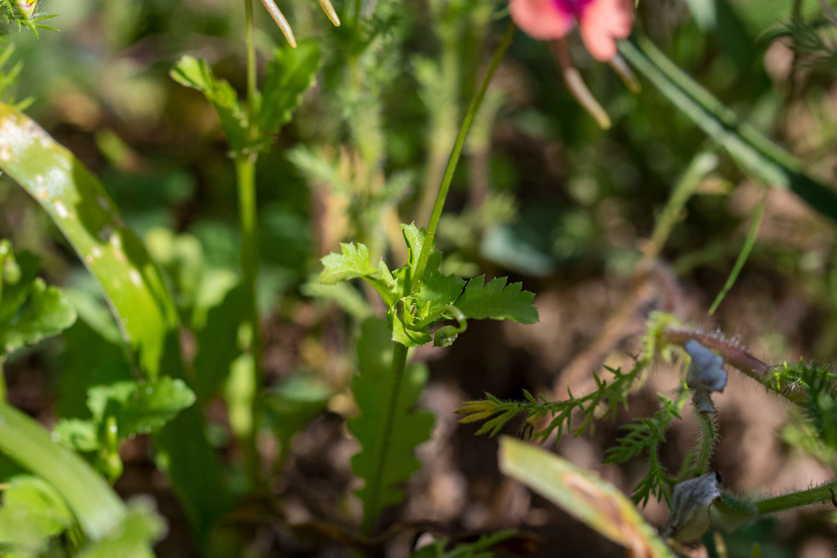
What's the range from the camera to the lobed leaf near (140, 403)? roughly 7.2 inches
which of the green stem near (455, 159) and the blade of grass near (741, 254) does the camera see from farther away the blade of grass
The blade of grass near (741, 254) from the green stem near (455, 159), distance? roughly 3.3 inches
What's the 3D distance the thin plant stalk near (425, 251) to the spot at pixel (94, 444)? roughly 3.3 inches
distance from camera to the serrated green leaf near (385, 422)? roughly 7.4 inches
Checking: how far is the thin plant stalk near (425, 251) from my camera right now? roughly 6.1 inches
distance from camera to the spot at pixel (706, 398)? roughly 6.5 inches
